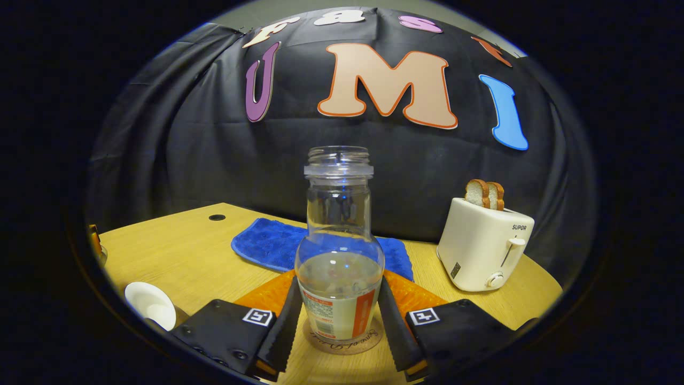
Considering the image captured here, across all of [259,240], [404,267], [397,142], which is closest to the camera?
[404,267]

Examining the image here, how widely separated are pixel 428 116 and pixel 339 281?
0.423 metres

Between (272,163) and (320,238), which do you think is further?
(272,163)

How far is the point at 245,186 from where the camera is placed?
0.517 meters

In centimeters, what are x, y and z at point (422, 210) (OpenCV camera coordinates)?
(20.2, 3.9, 39.7)

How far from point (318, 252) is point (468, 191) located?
35.2cm

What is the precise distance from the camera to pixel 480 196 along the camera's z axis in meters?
0.240

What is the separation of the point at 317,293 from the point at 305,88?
516mm

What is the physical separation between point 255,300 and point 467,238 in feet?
0.993

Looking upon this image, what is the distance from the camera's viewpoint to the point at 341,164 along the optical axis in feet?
0.276

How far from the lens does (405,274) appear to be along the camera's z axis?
22.7 centimetres

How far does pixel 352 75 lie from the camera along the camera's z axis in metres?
0.342

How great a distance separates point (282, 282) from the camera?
10.7cm

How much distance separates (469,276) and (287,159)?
0.515 m

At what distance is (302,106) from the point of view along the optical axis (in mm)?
399

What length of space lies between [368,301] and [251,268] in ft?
0.813

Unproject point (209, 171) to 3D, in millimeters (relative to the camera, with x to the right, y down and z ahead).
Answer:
(-549, -117, 539)

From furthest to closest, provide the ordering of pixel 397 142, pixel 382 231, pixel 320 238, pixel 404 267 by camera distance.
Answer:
1. pixel 382 231
2. pixel 397 142
3. pixel 404 267
4. pixel 320 238

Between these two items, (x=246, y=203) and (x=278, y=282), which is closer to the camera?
(x=278, y=282)

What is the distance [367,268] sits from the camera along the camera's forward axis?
0.294 feet

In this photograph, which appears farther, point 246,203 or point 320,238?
point 246,203

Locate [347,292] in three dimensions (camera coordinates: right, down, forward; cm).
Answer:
(0.3, 6.0, 8.2)

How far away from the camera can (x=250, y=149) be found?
1.545ft
